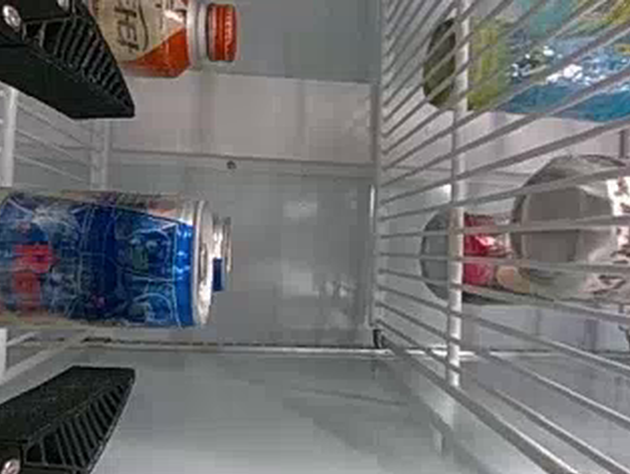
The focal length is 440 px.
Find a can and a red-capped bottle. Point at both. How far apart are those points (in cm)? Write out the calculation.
Can: at (51, 258), depth ≈ 14.1 cm
Red-capped bottle: at (165, 35), depth ≈ 27.7 cm
Gap in the image plane ≈ 13.7 cm
Depth gap = 27.7 - 14.1 = 13.6 cm
Distance = √(gap in the image plane² + depth gap²) = √(13.7² + 13.6²) = 19.3 cm
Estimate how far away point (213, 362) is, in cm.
37.4
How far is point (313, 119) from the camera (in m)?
0.446
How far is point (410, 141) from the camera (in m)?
0.445
